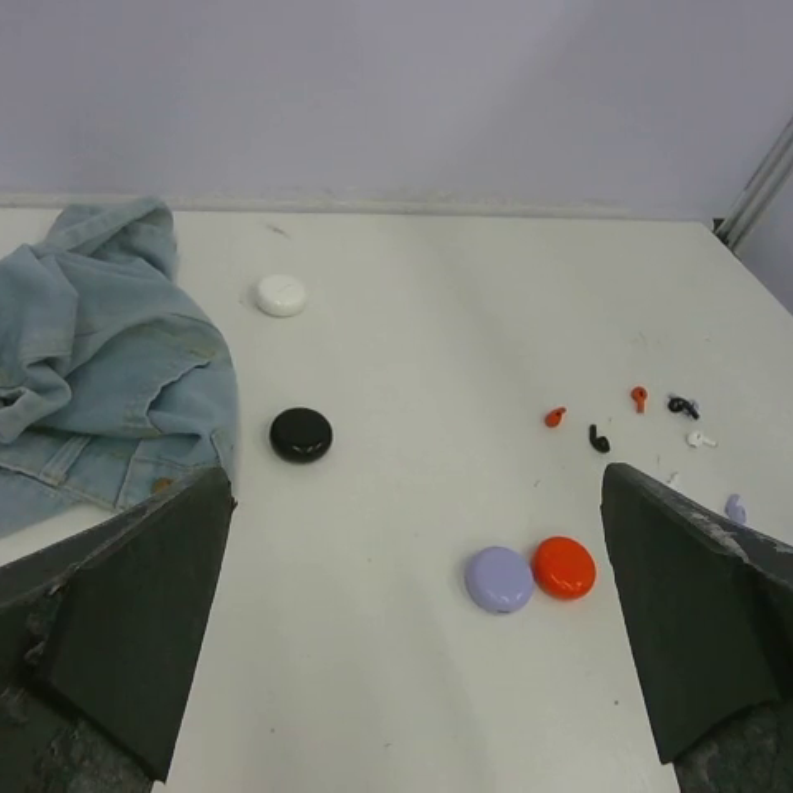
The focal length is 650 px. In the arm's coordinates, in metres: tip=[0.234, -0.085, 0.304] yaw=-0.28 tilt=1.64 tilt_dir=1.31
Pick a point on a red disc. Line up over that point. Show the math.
Red disc: pixel (565, 569)
Where the gripper would land: (293, 787)
Gap right in the picture ≈ 0.181 m
Gap up in the picture ≈ 0.147 m
Picture right, in the arm's axes = (cos(yaw), sin(yaw)) = (cos(-0.28), sin(-0.28)) = (0.961, -0.276)
Picture up, in the arm's axes = (-sin(yaw), cos(yaw)) = (0.276, 0.961)
Move = gap right × picture right + gap up × picture up = 0.181 × (0.961, -0.276) + 0.147 × (0.276, 0.961) = (0.215, 0.091) m
Target = tip + move = (0.234, -0.085) + (0.215, 0.091) = (0.449, 0.006) m
Distance to move = √(0.215² + 0.091²) = 0.233 m
Already lined up (within 0.02 m)? 0.233 ≥ 0.02, so no
